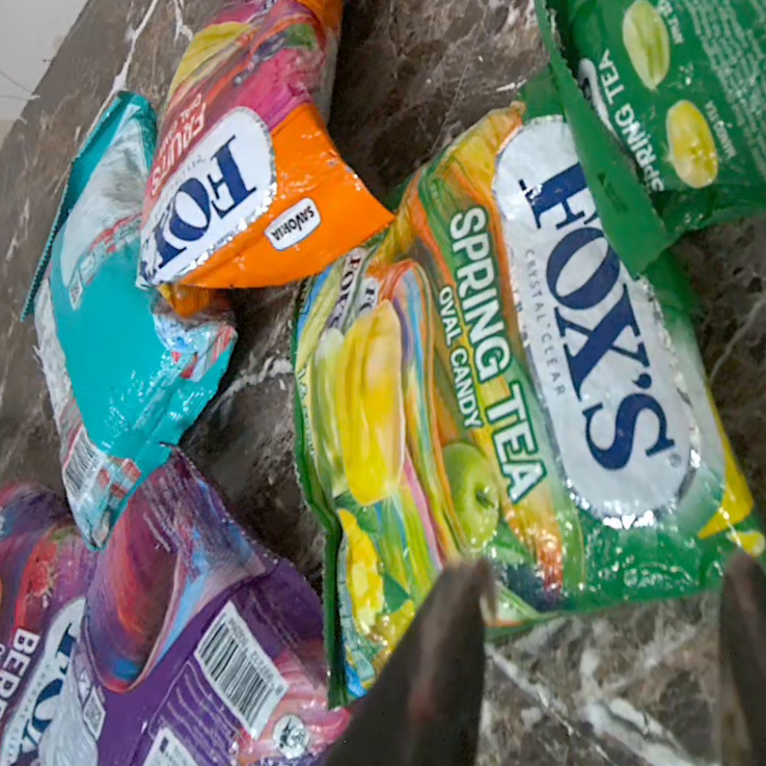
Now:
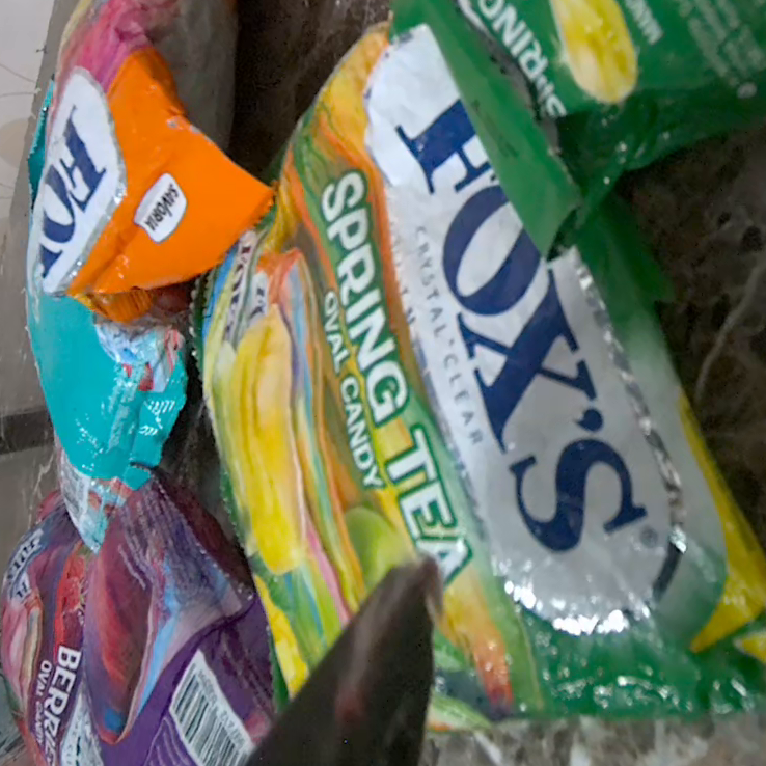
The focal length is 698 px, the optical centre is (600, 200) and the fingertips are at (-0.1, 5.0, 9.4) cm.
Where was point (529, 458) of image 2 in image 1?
[597, 405]
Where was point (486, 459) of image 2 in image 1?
[566, 405]
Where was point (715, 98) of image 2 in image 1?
[755, 193]
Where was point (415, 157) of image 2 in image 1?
[528, 202]
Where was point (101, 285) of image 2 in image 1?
[206, 280]
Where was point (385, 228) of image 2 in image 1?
[502, 248]
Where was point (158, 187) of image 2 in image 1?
[297, 207]
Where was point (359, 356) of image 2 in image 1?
[471, 333]
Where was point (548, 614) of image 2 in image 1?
[599, 514]
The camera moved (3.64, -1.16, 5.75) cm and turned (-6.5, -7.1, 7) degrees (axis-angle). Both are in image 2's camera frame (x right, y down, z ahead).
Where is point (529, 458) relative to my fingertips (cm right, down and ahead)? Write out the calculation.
Same point in image 1: (597, 405)
Lens distortion: small
Corrected for the turn = (597, 405) rotated by (6.5, 7.1, -7) degrees = (703, 317)
Parallax in x = 703 - 529 = 174 px
Pixels from centre = 703 - 600 = 103 px
Depth = (focal length × move right - pixels from centre × move ahead) / parallax = (698 × 3.64 - 103 × 5.75) / 174 = (2540.72 - 592.25) / 174 = 1948.47 / 174 = 11.2 cm
Right of the camera ≈ -1.1 cm
Down from the camera ≈ 3.9 cm
From the fingertips = (right, down, depth) - fingertips = (-1.1, 3.9, 11.2) - (-0.1, 5.0, 9.4) = (-1.0, -1.1, 1.8) cm
Would the fingertips close on that exact spot? no
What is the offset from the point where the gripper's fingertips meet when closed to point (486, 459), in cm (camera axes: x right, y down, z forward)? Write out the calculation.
Same point in image 1: (566, 405)
Lens distortion: small
Corrected for the turn = (566, 405) rotated by (6.5, 7.1, -7) degrees = (672, 319)
Parallax in x = 672 - 486 = 186 px
Pixels from centre = 672 - 600 = 72 px
Depth = (focal length × move right - pixels from centre × move ahead) / parallax = (698 × 3.64 - 72 × 5.75) / 186 = (2540.72 - 414) / 186 = 2126.72 / 186 = 11.4 cm
Right of the camera ≈ -1.9 cm
Down from the camera ≈ 4.0 cm
From the fingertips = (right, down, depth) - fingertips = (-1.9, 4.0, 11.4) - (-0.1, 5.0, 9.4) = (-1.8, -1.0, 2.0) cm
Would the fingertips close on that exact spot? no
